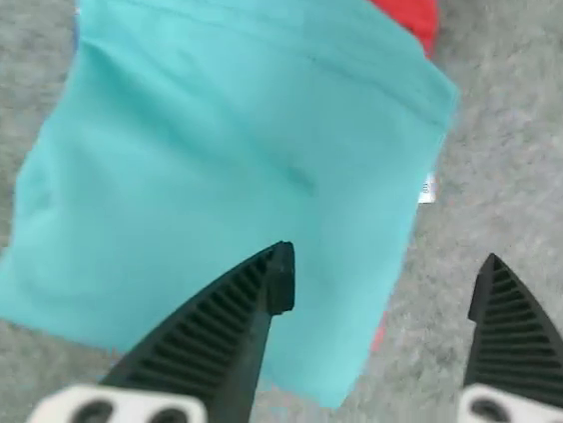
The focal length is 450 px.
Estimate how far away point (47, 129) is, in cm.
18.0
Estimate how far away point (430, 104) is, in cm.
18.2
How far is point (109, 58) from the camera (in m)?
0.18
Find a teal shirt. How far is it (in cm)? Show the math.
Pixel: (231, 123)
Edge pixels: (49, 116), (414, 212)
Size in the image = √((414 - 49)² + (212 - 116)²) = 377 px
Actual size ≈ 15.4 cm
Depth = focal length × actual size / size in the image = 450 × 15.4 / 377 = 18.4 cm
